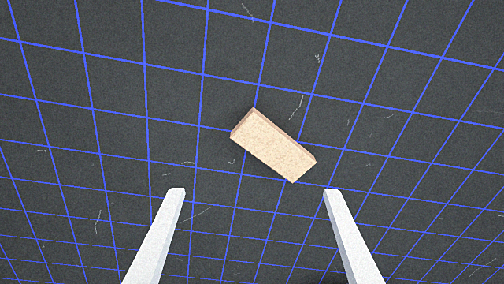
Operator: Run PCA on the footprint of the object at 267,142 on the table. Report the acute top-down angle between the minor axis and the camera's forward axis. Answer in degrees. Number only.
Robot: 40
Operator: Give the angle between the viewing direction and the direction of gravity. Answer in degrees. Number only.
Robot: 28
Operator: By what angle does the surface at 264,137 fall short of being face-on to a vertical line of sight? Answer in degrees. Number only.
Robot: 0
